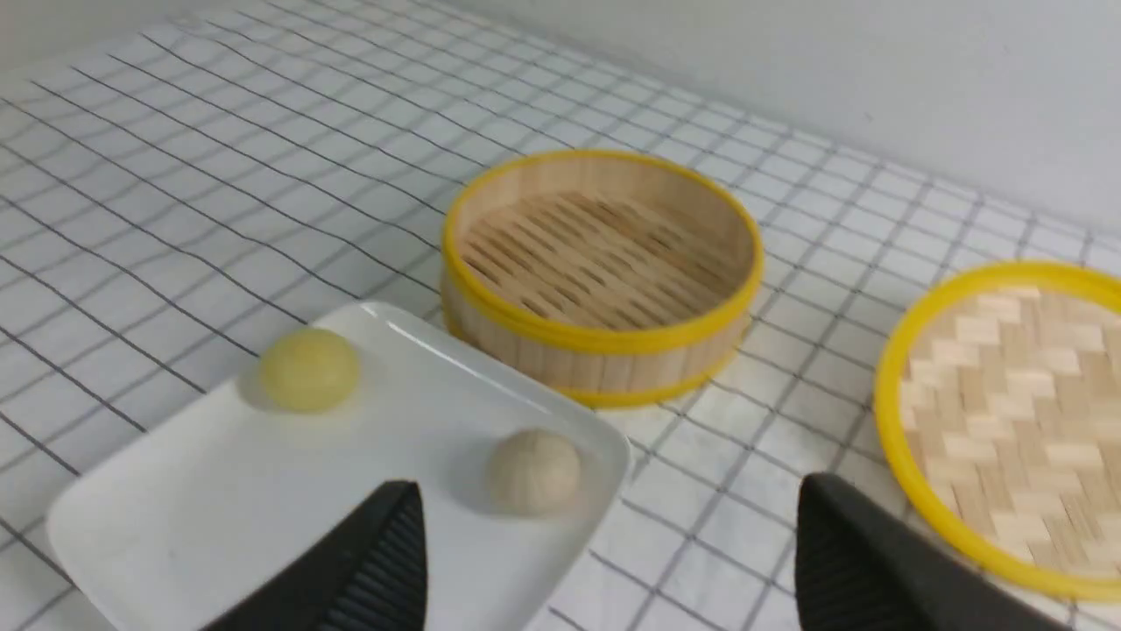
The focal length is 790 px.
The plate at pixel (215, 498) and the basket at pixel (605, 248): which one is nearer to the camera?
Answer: The plate
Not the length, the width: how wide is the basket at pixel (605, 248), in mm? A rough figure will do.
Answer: 223 millimetres
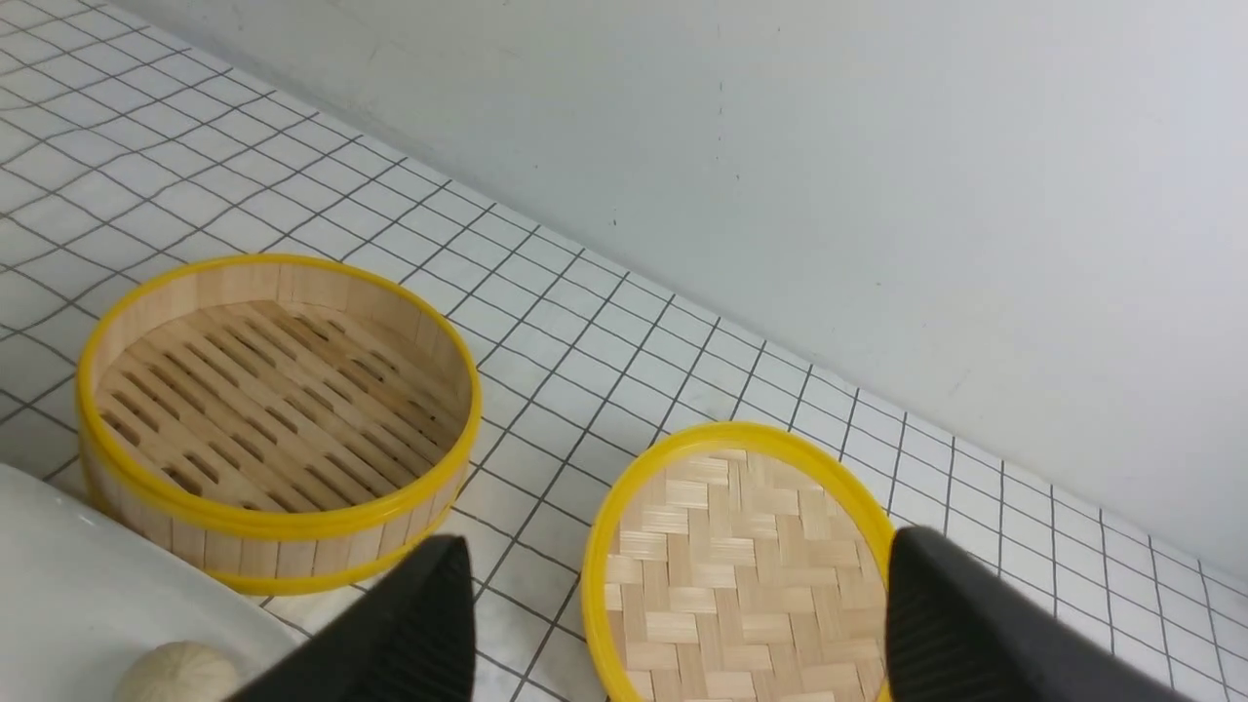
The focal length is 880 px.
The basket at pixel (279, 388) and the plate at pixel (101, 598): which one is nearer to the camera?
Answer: The plate
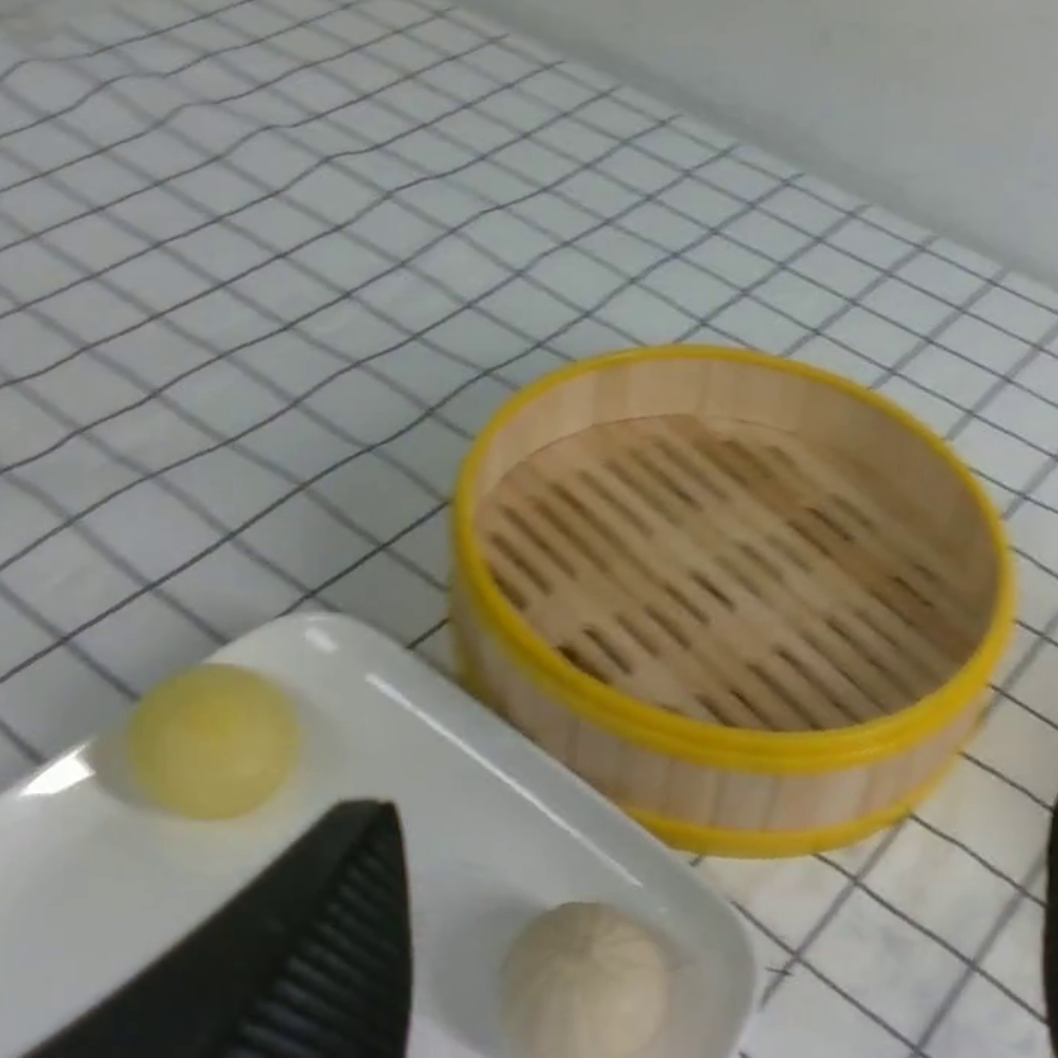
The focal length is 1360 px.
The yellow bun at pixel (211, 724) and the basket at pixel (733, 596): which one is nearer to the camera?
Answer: The yellow bun
